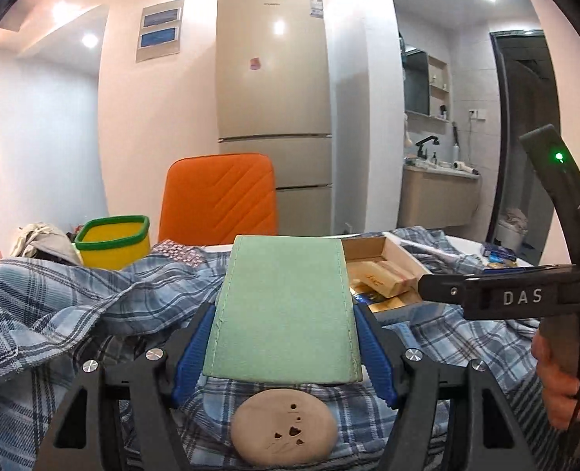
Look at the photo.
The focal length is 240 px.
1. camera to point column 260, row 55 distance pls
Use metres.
It's 0.858 metres away.
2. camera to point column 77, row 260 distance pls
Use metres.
It's 0.284 metres away.
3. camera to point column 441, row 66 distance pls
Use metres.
It's 1.433 metres away.
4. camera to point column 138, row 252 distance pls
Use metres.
It's 0.329 metres away.
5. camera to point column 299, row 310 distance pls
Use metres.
It's 0.114 metres away.
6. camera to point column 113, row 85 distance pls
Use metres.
It's 1.084 metres away.
